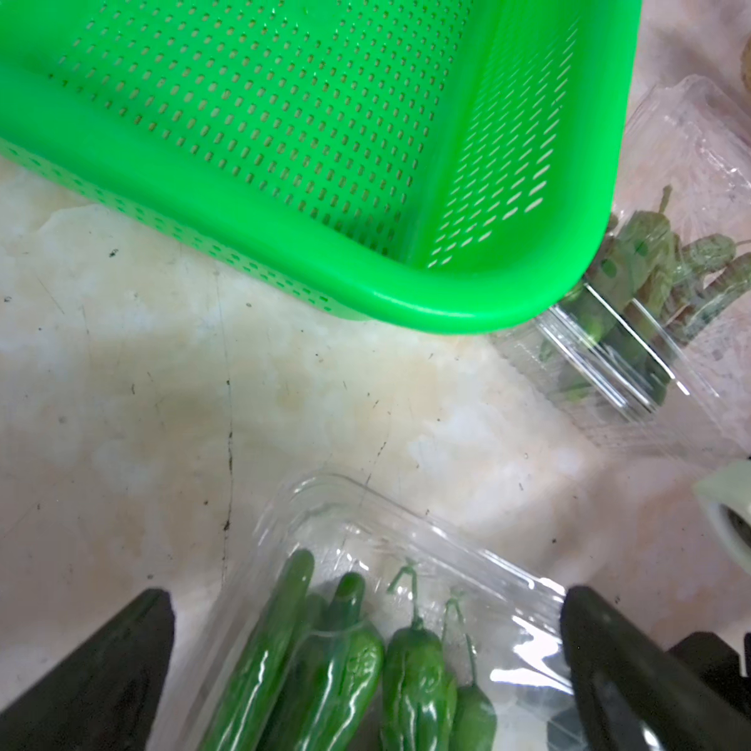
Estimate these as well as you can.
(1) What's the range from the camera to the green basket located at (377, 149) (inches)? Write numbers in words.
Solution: Nine inches.
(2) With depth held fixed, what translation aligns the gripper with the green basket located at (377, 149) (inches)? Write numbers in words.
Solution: Right zero inches and up three inches.
